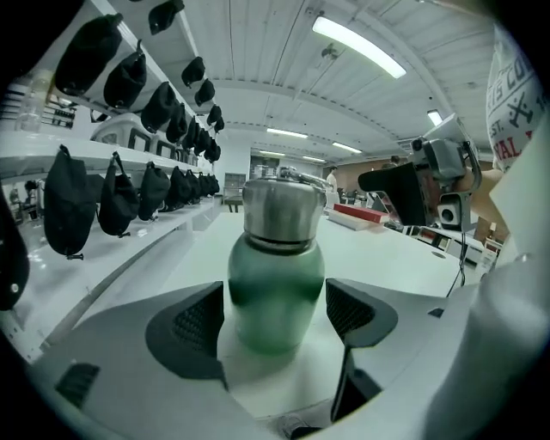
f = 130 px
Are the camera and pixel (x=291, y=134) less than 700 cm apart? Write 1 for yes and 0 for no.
1
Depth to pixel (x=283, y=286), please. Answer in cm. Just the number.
7.4
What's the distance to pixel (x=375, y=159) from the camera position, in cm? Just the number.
395.3
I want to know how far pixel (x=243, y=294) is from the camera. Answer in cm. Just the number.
8.0
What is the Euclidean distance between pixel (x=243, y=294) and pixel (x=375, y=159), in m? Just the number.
5.853
